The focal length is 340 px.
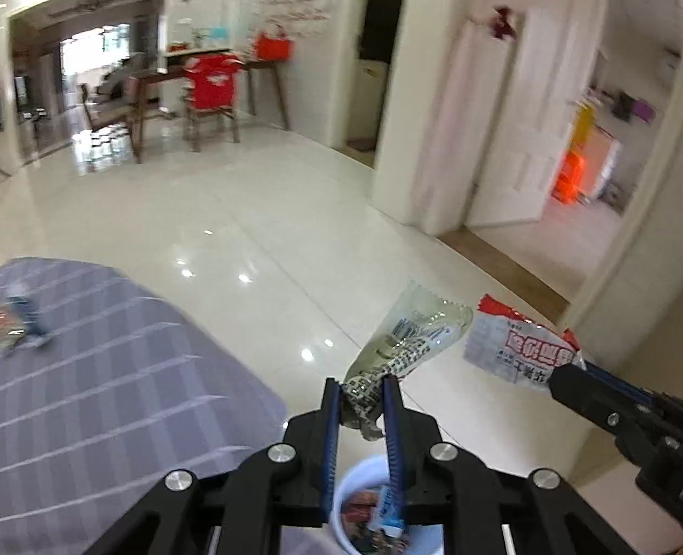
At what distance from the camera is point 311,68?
238.9 centimetres

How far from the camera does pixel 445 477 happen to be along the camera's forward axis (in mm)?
66

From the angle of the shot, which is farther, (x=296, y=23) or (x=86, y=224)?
(x=296, y=23)

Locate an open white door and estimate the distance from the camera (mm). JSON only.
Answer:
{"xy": [520, 119], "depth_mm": 1440}

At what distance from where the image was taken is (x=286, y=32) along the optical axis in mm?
2439

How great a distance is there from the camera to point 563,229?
2.113 meters

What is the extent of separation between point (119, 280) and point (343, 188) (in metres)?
1.853

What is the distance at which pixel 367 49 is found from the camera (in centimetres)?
227.8

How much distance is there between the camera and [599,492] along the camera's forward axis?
546 mm

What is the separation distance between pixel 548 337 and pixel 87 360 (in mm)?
302

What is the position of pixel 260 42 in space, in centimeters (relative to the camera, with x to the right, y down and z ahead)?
(-73.2, -208.2, 238.8)

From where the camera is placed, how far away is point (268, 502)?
0.058 m

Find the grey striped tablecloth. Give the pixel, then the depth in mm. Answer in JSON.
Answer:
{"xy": [83, 403], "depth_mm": 167}

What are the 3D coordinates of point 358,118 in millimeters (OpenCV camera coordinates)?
(128, -1349, 2627)

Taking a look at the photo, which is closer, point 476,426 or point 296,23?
point 476,426

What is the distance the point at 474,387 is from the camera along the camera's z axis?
1006mm

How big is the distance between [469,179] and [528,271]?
57.7 cm

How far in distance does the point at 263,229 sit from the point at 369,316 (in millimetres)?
706

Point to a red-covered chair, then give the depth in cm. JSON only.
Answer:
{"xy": [211, 83], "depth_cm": 210.3}

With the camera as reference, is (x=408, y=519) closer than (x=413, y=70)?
Yes

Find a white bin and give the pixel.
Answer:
(389, 515)
